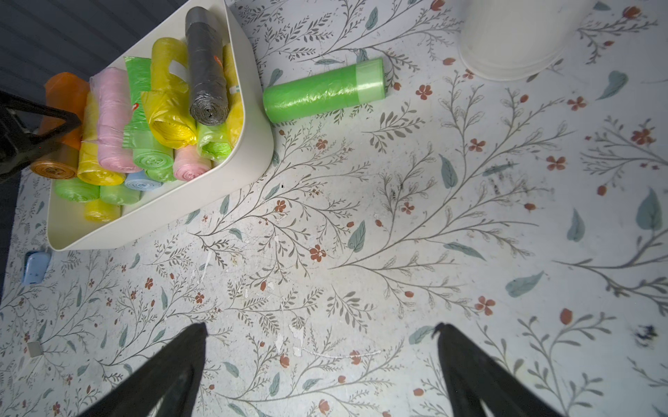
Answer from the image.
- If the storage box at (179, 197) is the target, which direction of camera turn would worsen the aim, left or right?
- right
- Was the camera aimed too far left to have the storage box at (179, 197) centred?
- no
